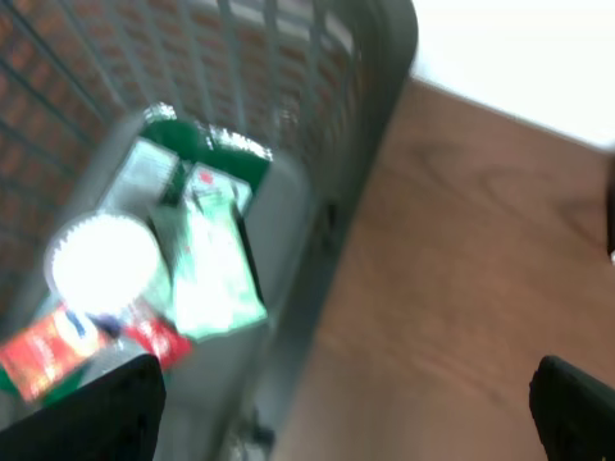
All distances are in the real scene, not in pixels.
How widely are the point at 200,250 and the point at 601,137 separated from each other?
20.21 inches

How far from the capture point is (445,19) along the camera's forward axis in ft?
1.420

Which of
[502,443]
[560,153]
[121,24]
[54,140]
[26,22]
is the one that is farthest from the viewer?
[560,153]

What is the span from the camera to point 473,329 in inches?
18.11

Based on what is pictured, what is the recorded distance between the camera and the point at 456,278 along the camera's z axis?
0.475 metres

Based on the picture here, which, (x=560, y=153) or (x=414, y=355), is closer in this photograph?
(x=414, y=355)

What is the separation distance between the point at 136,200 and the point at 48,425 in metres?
0.400

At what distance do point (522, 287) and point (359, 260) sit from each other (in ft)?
0.651

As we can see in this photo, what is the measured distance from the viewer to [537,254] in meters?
0.485

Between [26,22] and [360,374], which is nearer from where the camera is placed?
[26,22]

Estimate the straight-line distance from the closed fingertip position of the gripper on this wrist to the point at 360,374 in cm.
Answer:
37.3

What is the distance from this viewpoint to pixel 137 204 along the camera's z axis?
43.7 centimetres

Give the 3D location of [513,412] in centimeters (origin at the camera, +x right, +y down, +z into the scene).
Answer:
(22.7, 20.2, 43.8)

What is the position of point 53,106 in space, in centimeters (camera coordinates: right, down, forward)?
(-21.8, -10.7, 37.7)

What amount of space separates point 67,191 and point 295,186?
22.4cm

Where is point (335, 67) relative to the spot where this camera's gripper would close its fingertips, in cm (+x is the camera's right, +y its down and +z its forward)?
(1.2, -14.8, 19.5)

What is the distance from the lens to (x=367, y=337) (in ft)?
1.492

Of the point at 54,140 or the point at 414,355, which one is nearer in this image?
the point at 54,140

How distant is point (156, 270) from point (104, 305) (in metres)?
0.045

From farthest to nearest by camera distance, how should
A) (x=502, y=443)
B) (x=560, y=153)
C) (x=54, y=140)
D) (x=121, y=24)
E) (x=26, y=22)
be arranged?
1. (x=560, y=153)
2. (x=502, y=443)
3. (x=54, y=140)
4. (x=121, y=24)
5. (x=26, y=22)

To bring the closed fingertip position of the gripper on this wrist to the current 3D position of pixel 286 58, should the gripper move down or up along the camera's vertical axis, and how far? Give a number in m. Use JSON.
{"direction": "up", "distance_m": 0.164}

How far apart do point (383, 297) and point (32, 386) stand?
1.100 feet

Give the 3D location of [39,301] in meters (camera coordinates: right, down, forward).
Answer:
(-0.253, 0.067, 0.414)

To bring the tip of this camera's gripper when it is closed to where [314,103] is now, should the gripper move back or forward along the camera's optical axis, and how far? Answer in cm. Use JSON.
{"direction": "forward", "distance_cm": 25.1}

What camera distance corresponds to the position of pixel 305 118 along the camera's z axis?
37.6 centimetres

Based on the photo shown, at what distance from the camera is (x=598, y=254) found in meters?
0.488

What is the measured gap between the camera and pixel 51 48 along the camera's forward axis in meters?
0.351
